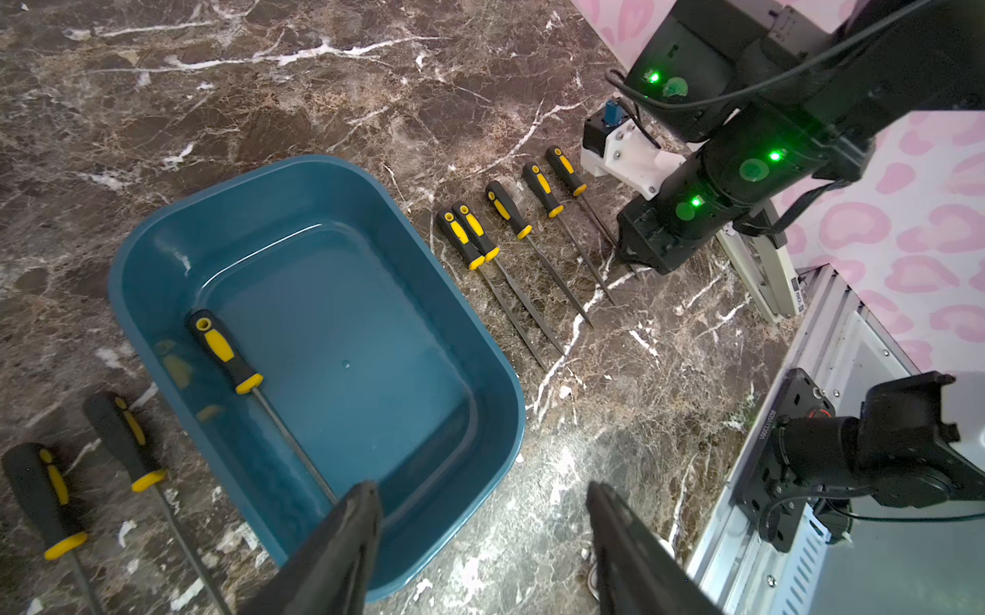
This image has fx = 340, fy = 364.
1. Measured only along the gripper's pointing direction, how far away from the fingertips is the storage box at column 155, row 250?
The forward offset of the storage box at column 155, row 250 from the gripper's fingertips along the gripper's axis is 13.5 centimeters.
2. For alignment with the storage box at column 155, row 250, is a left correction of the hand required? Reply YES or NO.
YES
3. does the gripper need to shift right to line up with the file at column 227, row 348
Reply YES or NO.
NO
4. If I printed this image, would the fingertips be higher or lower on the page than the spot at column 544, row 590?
The fingertips are higher in the image.
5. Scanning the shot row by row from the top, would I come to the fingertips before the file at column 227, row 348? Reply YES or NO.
NO.
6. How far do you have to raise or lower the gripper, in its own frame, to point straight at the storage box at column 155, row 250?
The TCP, moving up or down in the gripper's frame to center on the storage box at column 155, row 250, needs to go 2.3 centimeters up.
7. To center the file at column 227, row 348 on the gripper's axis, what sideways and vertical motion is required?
The in-plane displacement from the gripper axis to the file at column 227, row 348 amounts to 17.2 centimeters left and 4.2 centimeters down.
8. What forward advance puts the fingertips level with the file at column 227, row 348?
For the fingertips to be even with the file at column 227, row 348, the arm must advance 13.4 centimeters.
